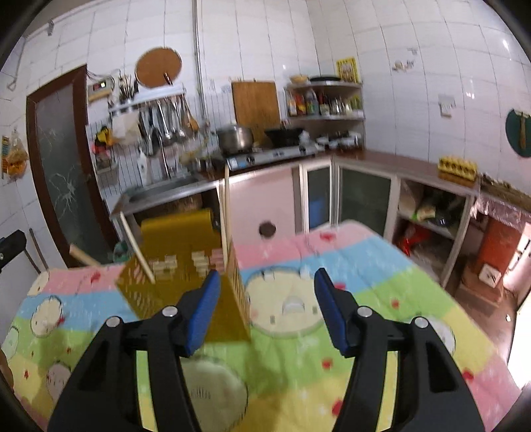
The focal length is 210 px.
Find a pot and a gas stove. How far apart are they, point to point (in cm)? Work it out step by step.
Pot: pixel (235, 138), depth ≈ 122.2 cm
Gas stove: pixel (257, 158), depth ≈ 122.1 cm
Difference across the image ≈ 19.8 cm
Depth difference = 122.2 - 122.1 = 0.1 cm
Total distance = sqrt(difference across the image^2 + depth difference^2) = sqrt(19.8^2 + 0.1^2) = 19.8 cm
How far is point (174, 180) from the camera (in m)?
1.249
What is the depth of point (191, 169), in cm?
142.5
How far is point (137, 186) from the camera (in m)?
1.312
